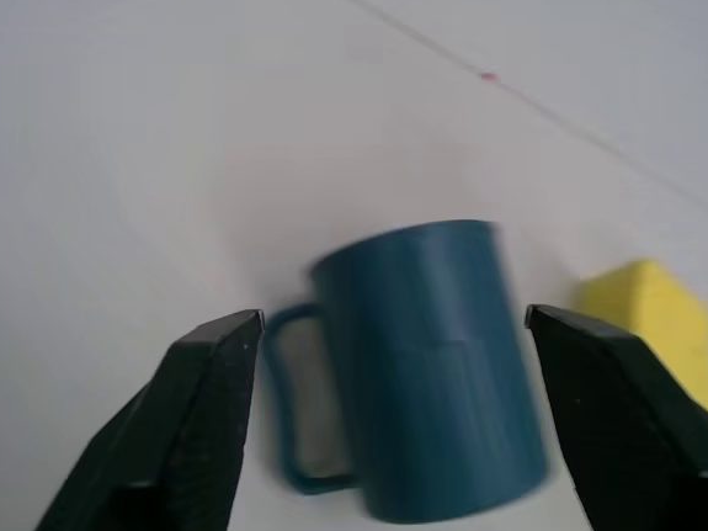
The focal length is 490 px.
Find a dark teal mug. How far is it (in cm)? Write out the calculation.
Position in the image: (411, 308)
Edge pixels: (362, 241), (428, 521)
Apparent size = √((428 − 362)² + (521 − 241)²) = 288 px
True size ≈ 8.5 cm
Distance from the camera = focal length × true size ÷ apparent size = 490 × 8.5 ÷ 288 = 14.5 cm
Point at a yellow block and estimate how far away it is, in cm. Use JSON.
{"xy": [638, 298], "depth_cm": 21.0}
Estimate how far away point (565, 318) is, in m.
0.087
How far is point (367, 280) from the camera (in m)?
0.149
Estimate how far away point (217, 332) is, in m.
0.081
